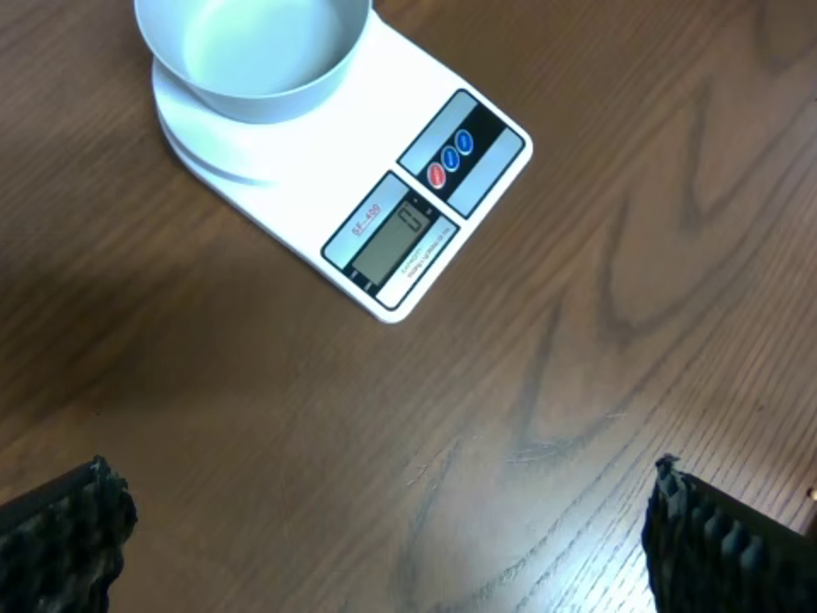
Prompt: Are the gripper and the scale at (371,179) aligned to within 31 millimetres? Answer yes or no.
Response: yes

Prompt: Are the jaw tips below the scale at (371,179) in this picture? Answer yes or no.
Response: yes

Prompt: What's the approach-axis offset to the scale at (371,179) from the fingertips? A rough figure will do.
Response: approx. 10 inches

